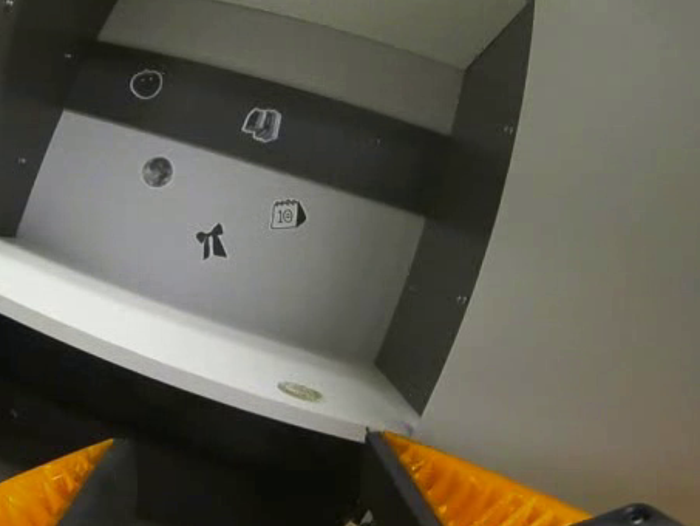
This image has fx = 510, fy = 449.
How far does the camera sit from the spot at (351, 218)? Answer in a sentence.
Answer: It's roughly 575 millimeters from the lens.
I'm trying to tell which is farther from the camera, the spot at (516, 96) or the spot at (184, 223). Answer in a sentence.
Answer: The spot at (184, 223) lies farther out.
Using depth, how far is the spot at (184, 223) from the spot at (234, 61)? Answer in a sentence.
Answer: It's about 239 millimeters.
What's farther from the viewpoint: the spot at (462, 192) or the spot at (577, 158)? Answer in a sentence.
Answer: The farther one is the spot at (462, 192).
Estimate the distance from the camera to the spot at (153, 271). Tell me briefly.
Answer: About 545 millimeters.
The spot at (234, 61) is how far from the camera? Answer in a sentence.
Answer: The camera is 551 millimeters from the spot at (234, 61).
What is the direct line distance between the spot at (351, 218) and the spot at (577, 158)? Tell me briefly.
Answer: roughly 355 millimeters
